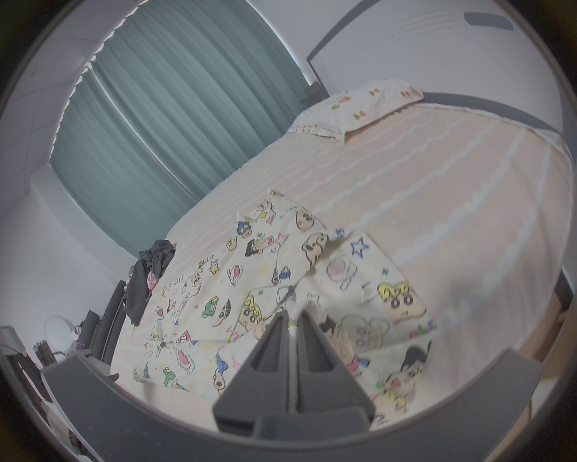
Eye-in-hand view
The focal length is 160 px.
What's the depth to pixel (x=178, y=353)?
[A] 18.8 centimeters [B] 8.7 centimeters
A
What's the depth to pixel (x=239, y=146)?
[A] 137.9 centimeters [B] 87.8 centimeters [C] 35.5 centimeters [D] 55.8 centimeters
A
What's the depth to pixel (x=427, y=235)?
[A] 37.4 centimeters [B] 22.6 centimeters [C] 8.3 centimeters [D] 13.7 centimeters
D
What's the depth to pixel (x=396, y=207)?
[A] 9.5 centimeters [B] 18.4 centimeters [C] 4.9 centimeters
B
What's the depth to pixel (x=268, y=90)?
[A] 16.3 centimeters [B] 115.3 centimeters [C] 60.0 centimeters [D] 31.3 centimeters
B
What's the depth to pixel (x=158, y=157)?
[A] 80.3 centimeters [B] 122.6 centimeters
B
